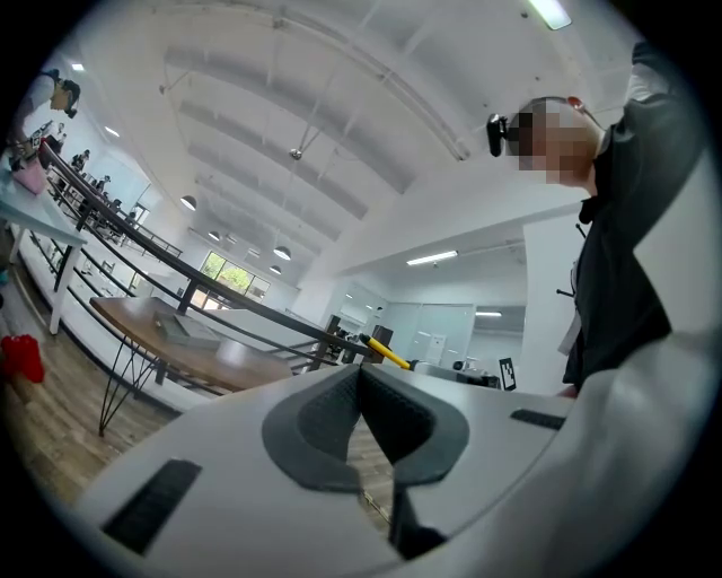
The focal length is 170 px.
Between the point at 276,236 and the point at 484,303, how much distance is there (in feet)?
22.02

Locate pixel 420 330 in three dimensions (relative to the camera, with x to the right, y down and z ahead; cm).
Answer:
(132.1, 99.7, 359.9)

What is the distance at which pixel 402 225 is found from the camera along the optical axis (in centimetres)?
225.4

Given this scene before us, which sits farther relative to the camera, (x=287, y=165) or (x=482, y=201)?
(x=287, y=165)

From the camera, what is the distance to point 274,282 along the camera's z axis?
718.0 cm

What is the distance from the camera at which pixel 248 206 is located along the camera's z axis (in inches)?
193.50

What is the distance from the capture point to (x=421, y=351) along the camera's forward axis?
10.884ft

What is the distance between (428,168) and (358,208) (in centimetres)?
192.4

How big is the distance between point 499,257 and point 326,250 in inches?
191.04

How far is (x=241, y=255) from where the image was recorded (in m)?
6.29

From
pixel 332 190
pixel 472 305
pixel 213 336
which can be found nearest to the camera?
pixel 213 336

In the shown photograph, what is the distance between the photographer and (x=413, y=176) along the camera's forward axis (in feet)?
8.29

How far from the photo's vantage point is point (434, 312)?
3.51 m

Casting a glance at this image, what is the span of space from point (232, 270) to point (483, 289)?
884.5 cm

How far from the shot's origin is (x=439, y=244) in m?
1.59

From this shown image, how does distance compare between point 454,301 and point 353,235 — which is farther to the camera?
point 353,235

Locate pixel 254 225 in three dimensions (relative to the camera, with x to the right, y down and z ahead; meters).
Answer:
(-4.087, -2.318, 5.728)
